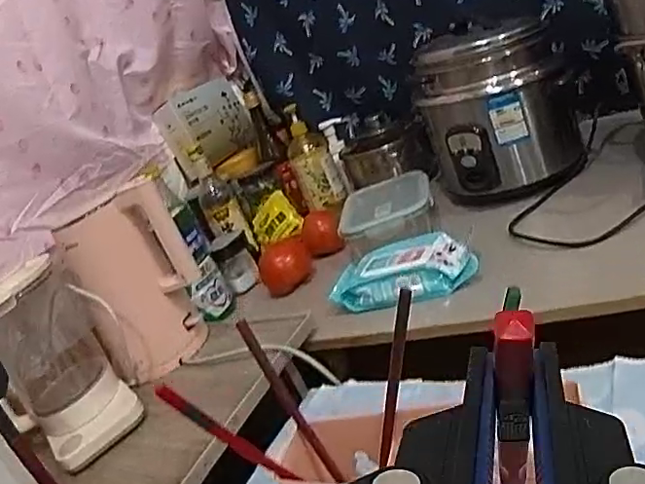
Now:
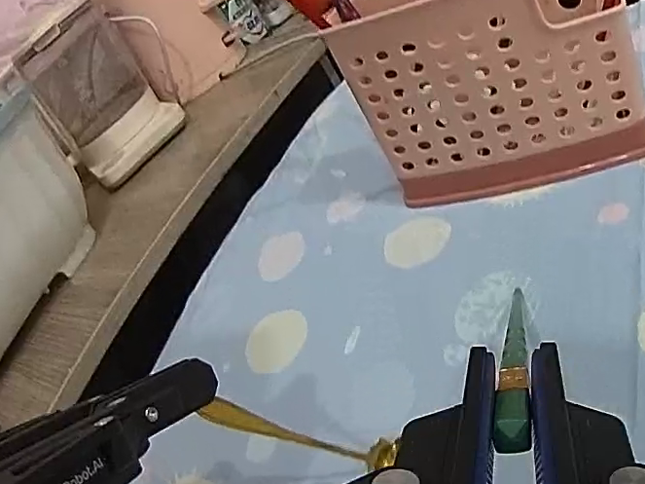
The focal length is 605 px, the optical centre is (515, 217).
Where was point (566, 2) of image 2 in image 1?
hidden
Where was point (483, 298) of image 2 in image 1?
out of view
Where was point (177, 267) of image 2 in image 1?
out of view
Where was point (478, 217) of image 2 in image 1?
out of view
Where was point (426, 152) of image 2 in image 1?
out of view
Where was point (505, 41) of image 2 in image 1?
out of view
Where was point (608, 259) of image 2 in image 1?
out of view
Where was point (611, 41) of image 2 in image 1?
out of view
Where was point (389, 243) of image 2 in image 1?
out of view
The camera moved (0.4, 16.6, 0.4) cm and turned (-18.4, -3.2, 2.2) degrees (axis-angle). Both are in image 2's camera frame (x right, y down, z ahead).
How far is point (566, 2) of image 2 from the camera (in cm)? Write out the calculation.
Match in image 1: hidden, so can't triangulate
Depth: about 38.8 cm
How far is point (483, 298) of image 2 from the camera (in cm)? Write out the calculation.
Match in image 1: out of view, so can't triangulate
Depth: about 34.4 cm
